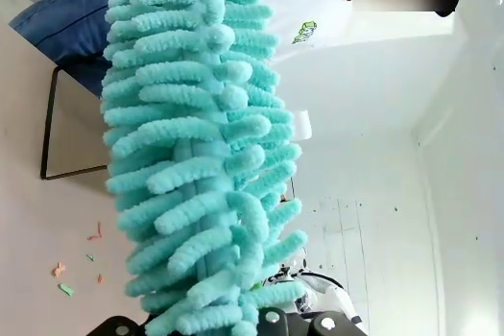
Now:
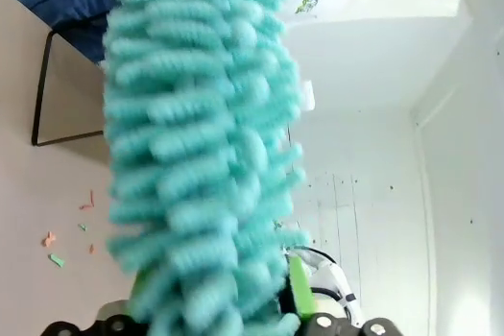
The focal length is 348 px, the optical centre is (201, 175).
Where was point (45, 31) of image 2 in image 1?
[51, 67]
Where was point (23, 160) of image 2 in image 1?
[33, 194]
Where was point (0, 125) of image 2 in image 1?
[10, 160]
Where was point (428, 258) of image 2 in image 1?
[435, 277]
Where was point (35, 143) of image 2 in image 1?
[43, 177]
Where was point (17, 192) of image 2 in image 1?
[28, 224]
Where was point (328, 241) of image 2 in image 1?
[335, 266]
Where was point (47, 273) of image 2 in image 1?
[57, 302]
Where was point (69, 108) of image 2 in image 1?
[76, 142]
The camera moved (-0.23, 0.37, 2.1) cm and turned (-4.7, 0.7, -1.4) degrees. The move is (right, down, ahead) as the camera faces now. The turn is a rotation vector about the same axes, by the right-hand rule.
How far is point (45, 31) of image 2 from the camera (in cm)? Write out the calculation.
Match in image 1: (51, 67)
Lens distortion: too large to triangulate
Depth: about 51.8 cm
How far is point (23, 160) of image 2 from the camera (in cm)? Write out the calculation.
Match in image 1: (33, 194)
Lens distortion: too large to triangulate
Depth: about 46.4 cm
